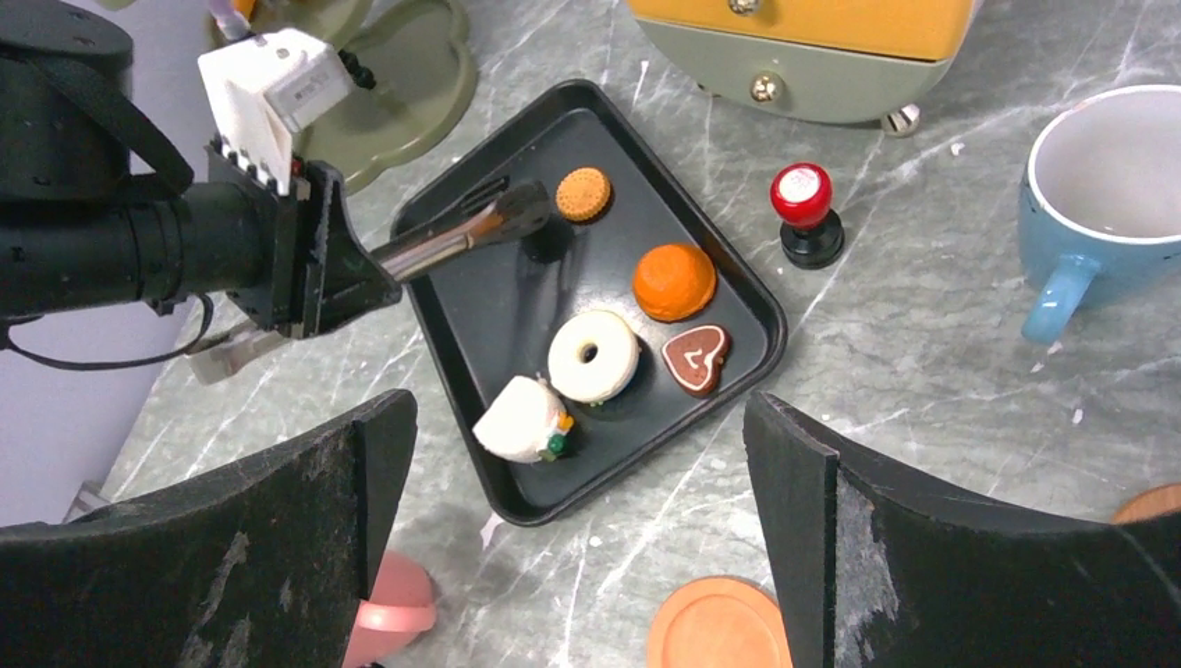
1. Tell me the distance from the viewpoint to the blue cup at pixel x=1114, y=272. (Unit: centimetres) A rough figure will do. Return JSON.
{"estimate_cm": 28}
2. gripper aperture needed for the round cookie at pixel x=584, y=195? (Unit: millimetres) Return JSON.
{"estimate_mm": 50}
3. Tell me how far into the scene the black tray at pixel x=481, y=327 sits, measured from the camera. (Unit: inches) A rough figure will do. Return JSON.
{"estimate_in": 20}
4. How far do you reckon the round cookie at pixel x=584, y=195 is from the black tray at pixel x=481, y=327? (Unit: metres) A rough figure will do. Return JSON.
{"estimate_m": 0.14}
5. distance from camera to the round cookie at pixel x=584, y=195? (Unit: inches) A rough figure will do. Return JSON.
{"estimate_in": 20}
